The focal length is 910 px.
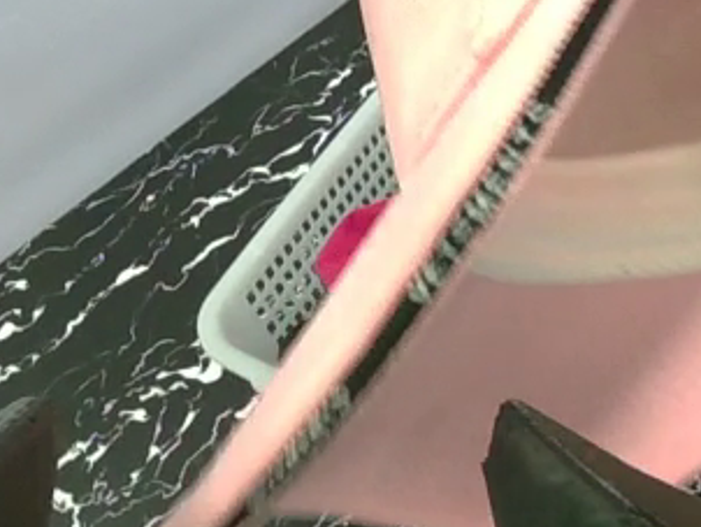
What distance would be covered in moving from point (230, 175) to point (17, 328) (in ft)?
0.710

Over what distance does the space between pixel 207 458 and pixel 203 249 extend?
191 mm

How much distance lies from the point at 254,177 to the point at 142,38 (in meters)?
0.159

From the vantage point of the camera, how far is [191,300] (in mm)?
685

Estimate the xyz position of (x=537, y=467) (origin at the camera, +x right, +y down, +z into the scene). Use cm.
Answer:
(2.4, 2.7, 12.1)

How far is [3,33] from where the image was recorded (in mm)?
692

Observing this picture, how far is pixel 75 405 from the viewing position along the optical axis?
643mm

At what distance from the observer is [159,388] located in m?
0.637

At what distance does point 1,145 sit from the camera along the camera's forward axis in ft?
2.402

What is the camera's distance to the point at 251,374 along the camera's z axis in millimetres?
498

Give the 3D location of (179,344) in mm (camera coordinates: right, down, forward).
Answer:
(-126, 60, 659)

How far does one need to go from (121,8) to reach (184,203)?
0.170 meters

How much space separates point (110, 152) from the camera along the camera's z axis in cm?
81.0

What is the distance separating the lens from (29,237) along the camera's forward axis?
2.547 feet

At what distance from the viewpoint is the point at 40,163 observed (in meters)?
0.766

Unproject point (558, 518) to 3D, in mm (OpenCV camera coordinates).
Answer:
(25, 31, 112)
